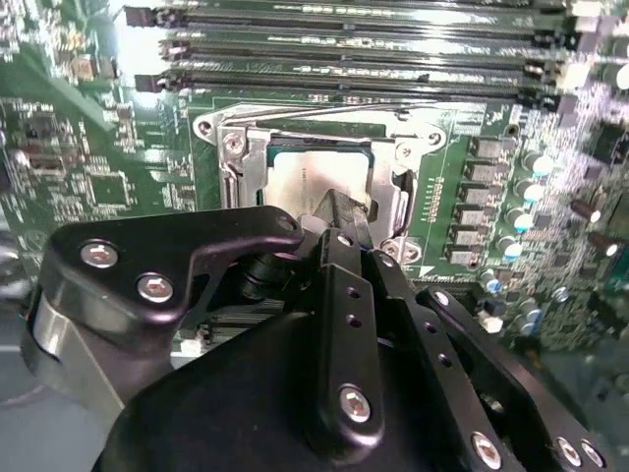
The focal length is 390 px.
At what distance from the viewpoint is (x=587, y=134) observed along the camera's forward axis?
0.162 metres

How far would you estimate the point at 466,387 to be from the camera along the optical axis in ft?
0.268

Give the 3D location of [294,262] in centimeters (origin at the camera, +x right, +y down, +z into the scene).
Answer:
(-0.5, 0.8, 11.4)

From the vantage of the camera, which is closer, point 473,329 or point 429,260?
point 473,329

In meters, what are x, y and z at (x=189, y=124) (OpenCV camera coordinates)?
(-0.051, -0.045, 0.159)

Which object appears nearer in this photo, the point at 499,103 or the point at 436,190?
the point at 499,103

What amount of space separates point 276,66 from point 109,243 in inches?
3.95

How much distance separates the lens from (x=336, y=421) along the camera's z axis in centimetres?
6.0

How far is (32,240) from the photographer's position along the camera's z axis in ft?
0.608

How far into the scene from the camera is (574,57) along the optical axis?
0.434 ft

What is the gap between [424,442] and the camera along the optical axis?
7.2cm

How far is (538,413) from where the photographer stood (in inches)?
3.47

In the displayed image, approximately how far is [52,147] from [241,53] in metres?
0.088

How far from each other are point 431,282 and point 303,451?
151mm

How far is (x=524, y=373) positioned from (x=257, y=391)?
2.97 inches

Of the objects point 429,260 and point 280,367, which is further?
point 429,260

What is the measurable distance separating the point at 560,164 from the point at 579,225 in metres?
0.034

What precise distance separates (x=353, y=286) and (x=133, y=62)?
12.2 cm

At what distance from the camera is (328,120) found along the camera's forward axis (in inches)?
6.21

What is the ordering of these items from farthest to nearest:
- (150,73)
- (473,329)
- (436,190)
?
(436,190) > (150,73) > (473,329)

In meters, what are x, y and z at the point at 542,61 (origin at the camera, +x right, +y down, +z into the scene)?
(0.084, -0.063, 0.141)

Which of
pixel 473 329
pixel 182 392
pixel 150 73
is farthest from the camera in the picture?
pixel 150 73

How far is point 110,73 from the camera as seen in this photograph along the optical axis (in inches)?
5.88
